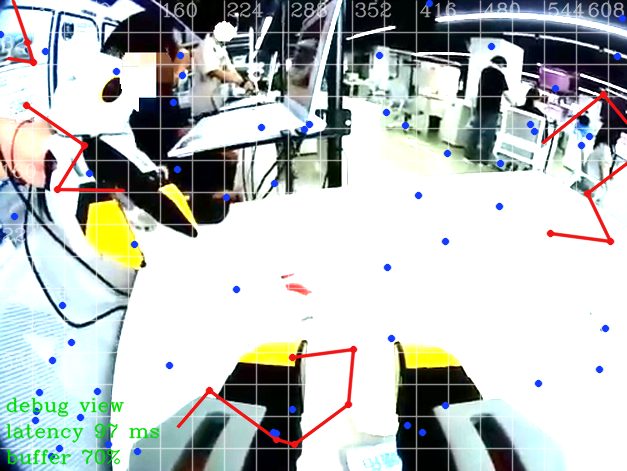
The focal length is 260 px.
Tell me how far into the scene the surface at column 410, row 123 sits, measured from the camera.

It's about 13ft away.

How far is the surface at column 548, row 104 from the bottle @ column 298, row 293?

Somewhere around 12ft.

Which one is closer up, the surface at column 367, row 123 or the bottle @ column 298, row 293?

Should be the bottle @ column 298, row 293.

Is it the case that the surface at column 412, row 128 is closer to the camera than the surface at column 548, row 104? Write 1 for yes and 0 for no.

0

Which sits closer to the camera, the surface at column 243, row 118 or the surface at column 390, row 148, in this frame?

The surface at column 243, row 118 is in front.

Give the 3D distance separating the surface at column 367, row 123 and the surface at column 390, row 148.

That's roughly 5ft.

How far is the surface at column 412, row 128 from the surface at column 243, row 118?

My estimate is 14ft.

